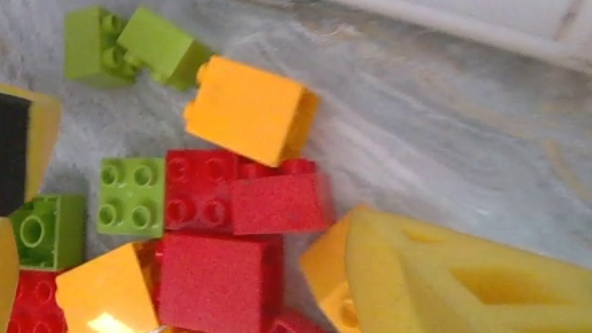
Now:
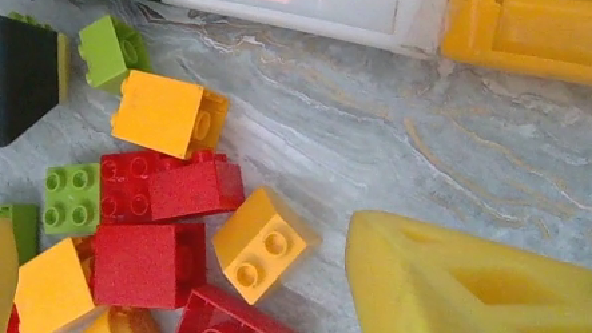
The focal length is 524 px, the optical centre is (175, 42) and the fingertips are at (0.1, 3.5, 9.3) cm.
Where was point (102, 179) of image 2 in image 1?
[168, 178]
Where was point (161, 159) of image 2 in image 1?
[242, 163]
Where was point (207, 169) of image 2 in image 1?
[303, 181]
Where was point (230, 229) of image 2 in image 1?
[324, 250]
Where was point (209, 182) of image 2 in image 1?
[305, 197]
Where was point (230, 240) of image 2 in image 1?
[325, 263]
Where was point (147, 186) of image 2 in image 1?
[226, 193]
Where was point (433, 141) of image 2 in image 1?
[581, 170]
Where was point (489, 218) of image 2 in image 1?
out of view
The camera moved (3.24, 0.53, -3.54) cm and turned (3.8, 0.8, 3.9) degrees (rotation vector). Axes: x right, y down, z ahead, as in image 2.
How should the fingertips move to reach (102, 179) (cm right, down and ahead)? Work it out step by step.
In image 1: (168, 178)
Lens distortion: small
Corrected for the turn = (168, 178) rotated by (-3.8, -0.8, -3.9) degrees = (171, 216)
Disparity in x = 171 - 102 = 69 px
Pixels from centre = 171 - 175 = -4 px
Depth = (focal length * move right - pixels from centre * move ahead) / disparity = (524 * 3.24 - (-4) * (-3.54)) / 69 = (1697.76 - 14.16) / 69 = 1683.6 / 69 = 24.4 cm
Right of the camera = (x - centre x) * depth / focal length = (102 - 175) * 24.4 / 524 = -3.4 cm
Down from the camera = (y - centre y) * depth / focal length = (179 - 42) * 24.4 / 524 = 6.4 cm
From the fingertips = (right, down, depth) - fingertips = (-3.4, 6.4, 24.4) - (0.1, 3.5, 9.3) = (-3.5, 2.9, 15.1) cm
Is that point where the fingertips would close? no
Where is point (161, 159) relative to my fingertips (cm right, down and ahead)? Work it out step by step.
In image 1: (242, 163)
Lens distortion: small
Corrected for the turn = (242, 163) rotated by (-3.8, -0.8, -3.9) degrees = (245, 195)
Disparity in x = 245 - 161 = 84 px
Pixels from centre = 245 - 175 = 70 px
Depth = (focal length * move right - pixels from centre * move ahead) / disparity = (524 * 3.24 - 70 * (-3.54)) / 84 = (1697.76 - (-247.8)) / 84 = 1945.56 / 84 = 23.2 cm
Right of the camera = (x - centre x) * depth / focal length = (161 - 175) * 23.2 / 524 = -0.6 cm
Down from the camera = (y - centre y) * depth / focal length = (159 - 42) * 23.2 / 524 = 5.2 cm
From the fingertips = (right, down, depth) - fingertips = (-0.6, 5.2, 23.2) - (0.1, 3.5, 9.3) = (-0.7, 1.7, 13.9) cm
Is that point where the fingertips would close? no
